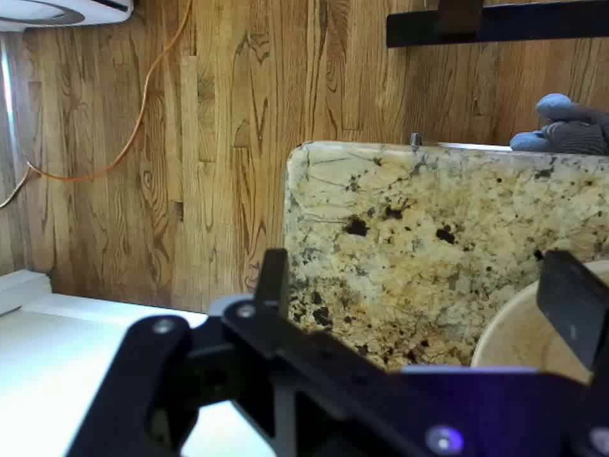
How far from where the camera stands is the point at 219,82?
56.47 inches

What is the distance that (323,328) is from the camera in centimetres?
45.4

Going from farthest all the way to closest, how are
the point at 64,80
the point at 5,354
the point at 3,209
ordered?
the point at 3,209 → the point at 64,80 → the point at 5,354

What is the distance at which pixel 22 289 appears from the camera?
5.707 ft

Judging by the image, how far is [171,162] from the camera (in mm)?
1542

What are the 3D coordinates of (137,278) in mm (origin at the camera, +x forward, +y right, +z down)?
(1688, -592, 177)

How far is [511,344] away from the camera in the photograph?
0.37 metres

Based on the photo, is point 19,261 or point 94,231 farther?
point 19,261

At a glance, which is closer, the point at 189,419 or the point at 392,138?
the point at 189,419

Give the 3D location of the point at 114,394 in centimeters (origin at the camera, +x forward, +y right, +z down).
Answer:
(8.8, -3.5, 3.1)

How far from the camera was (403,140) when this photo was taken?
1315 millimetres

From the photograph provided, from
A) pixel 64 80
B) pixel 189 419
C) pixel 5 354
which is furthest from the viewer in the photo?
pixel 64 80

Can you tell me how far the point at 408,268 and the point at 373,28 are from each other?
1.04 metres

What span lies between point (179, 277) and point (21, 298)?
1.969ft

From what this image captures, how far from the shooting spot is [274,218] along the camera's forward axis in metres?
1.48

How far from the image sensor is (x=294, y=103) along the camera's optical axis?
138.3 centimetres

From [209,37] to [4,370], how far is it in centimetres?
113.3

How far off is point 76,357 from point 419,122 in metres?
1.22

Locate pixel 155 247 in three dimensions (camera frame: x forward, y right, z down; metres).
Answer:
(1.633, -0.510, 0.065)

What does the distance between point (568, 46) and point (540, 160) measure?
39.11 inches

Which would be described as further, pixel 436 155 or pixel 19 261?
pixel 19 261

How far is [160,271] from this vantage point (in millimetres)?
1651

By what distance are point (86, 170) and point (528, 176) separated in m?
1.59
